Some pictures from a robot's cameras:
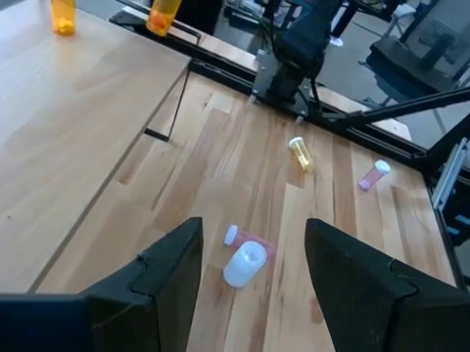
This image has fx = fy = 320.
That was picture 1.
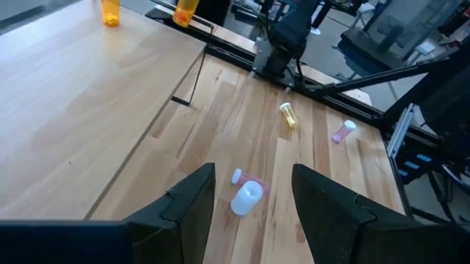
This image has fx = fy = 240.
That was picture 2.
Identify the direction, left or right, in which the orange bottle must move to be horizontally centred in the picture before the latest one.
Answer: right
